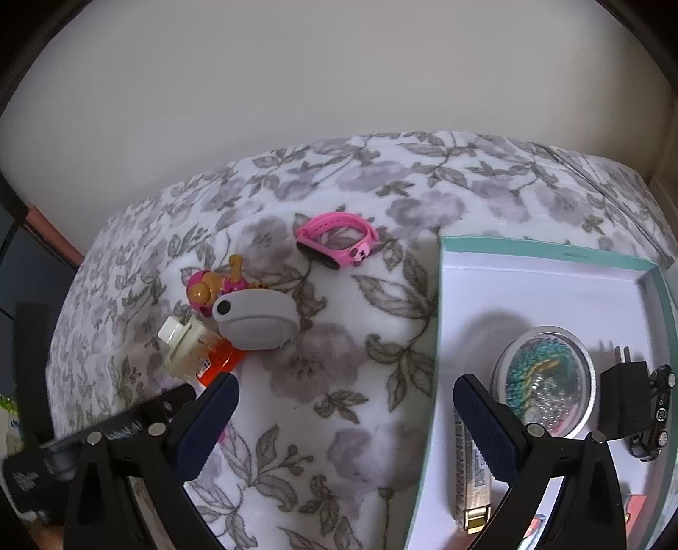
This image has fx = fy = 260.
How far does the spot at pixel (123, 356) sit from the spot at pixel (393, 454) (centimetres)? Reply in plain English.
Answer:
31.9 centimetres or so.
How far does the spot at pixel (454, 201) sit from the spot at pixel (548, 422) (centimetres)? Reply in plain English.
Answer:
19.3 centimetres or so.
How far does the spot at pixel (154, 309) sit from the spot at pixel (263, 456) (centimetres)? Reply in plain English.
Answer:
21.9 centimetres or so.
What depth would a depth sensor at the camera report for the spot at pixel (123, 356) (centimetres)? Reply in plain English.
Answer:
Looks like 23.3 centimetres.
